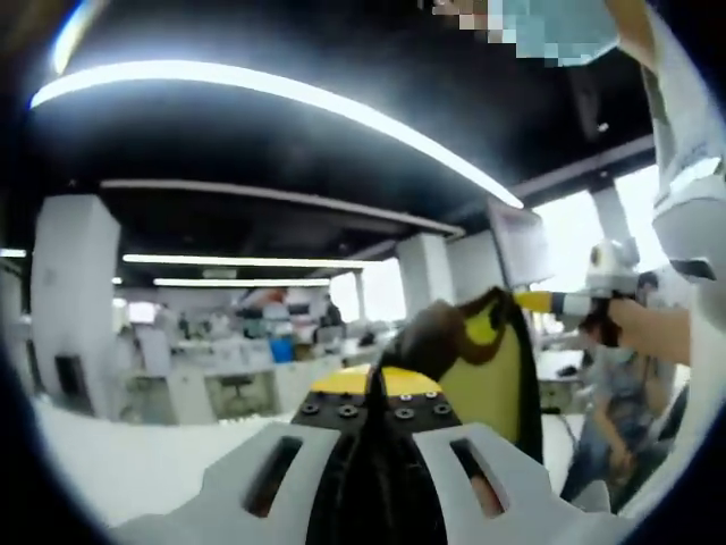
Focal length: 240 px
What's the distance from my viewpoint to the surface at (311, 234)? (Unit: meters) Tell me briefly.
Roughly 4.39 meters.

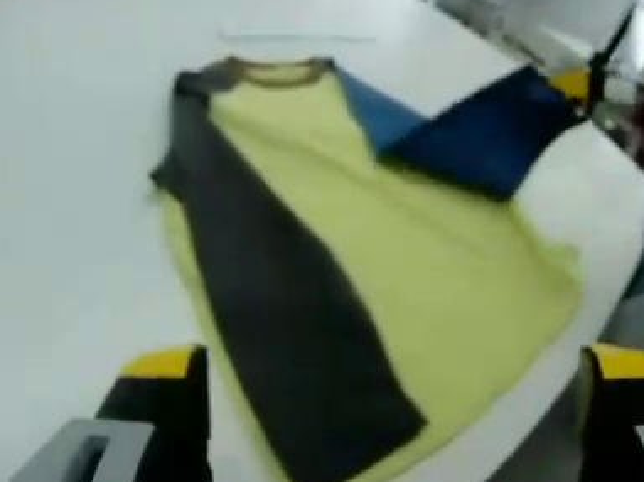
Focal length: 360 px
What's the distance from my viewpoint to the surface at (575, 169)? (Unit: meters) Tell me briefly.
Roughly 0.45 meters.

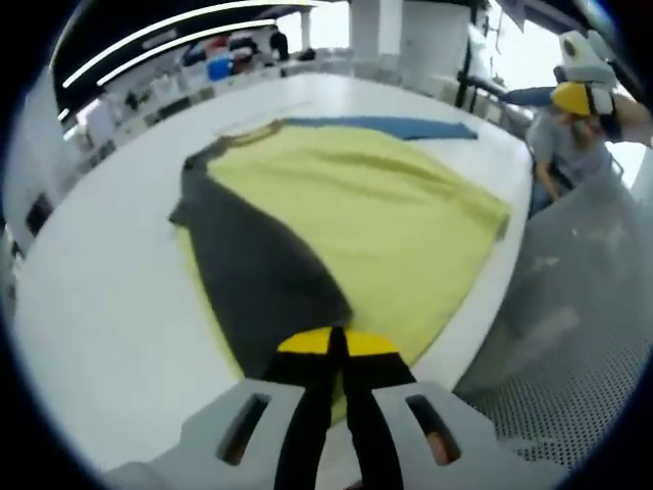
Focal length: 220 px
What's the distance from my viewpoint to the surface at (391, 152)? (Unit: meters) Tell me briefly.
Roughly 0.29 meters.

